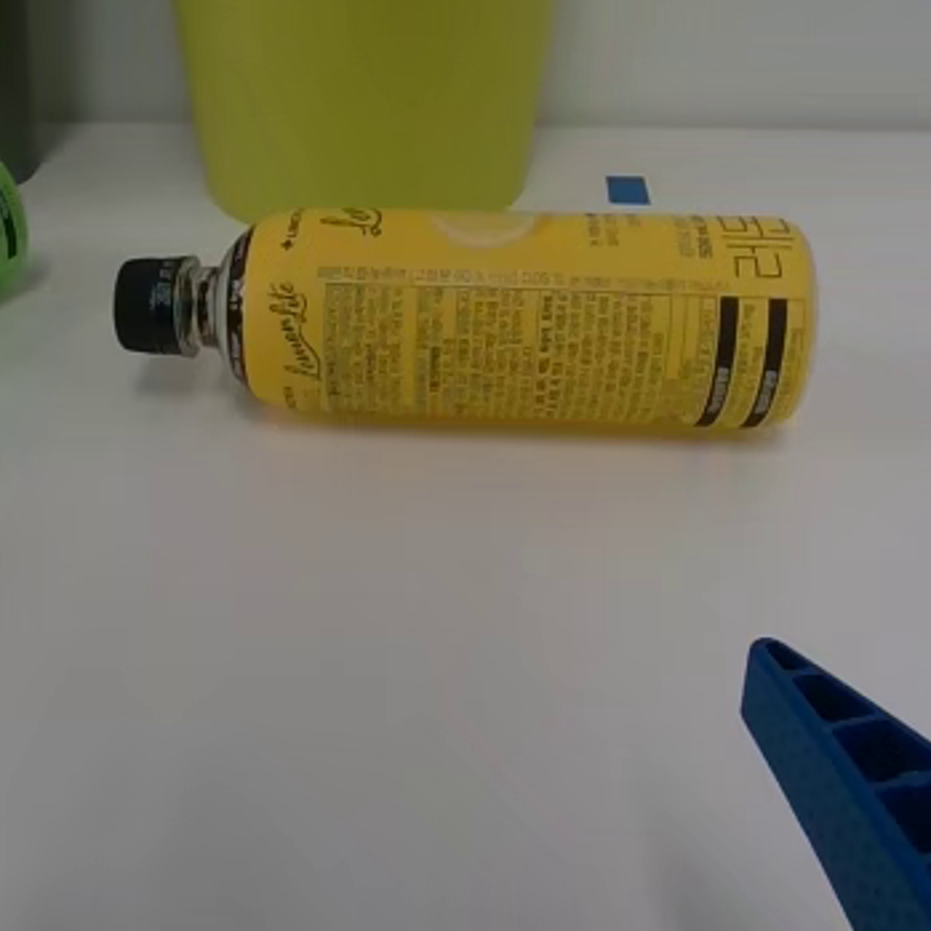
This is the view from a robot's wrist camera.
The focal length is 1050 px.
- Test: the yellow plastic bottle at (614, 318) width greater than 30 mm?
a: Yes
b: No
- a
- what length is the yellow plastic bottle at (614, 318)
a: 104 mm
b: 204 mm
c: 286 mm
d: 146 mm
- b
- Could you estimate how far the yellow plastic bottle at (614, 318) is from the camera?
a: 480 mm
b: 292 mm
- b
